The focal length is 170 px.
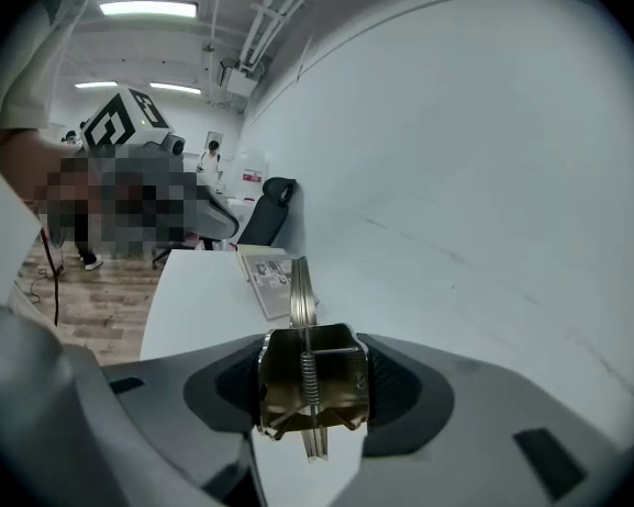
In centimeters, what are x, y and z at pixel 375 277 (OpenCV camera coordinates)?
(18.9, 7.6, 51.8)

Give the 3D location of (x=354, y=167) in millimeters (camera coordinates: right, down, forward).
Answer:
(148, -343, 610)

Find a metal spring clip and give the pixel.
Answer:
[309, 384]

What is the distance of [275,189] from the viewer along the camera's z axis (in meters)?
0.965

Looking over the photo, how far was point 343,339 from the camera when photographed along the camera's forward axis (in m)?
0.093

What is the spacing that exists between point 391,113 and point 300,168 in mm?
632

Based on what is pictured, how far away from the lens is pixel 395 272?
463 millimetres

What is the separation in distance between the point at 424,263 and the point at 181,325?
630 mm

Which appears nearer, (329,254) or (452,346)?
(452,346)

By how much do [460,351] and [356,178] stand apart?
0.643m

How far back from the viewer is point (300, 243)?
920mm

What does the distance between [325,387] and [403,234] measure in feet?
1.505

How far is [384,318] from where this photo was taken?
478mm

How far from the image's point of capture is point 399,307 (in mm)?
441

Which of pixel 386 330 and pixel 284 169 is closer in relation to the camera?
pixel 386 330

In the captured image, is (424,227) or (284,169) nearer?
(424,227)

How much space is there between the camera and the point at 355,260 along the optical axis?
23.30 inches

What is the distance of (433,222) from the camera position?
14.78 inches
